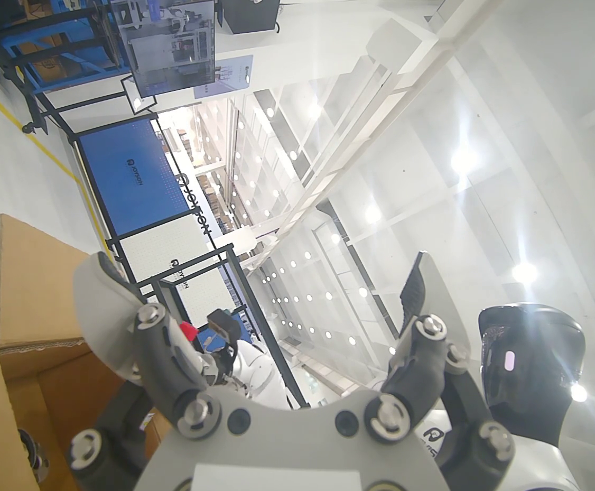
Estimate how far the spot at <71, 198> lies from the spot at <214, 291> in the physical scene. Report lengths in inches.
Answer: 68.4 inches.
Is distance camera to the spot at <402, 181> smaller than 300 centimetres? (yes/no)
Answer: No.
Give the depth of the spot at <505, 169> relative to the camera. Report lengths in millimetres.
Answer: 4079 millimetres.
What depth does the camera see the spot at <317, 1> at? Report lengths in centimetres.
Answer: 312.9 centimetres.
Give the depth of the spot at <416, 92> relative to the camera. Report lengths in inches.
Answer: 181.4 inches.
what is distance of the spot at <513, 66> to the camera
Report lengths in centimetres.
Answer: 361.7 centimetres.
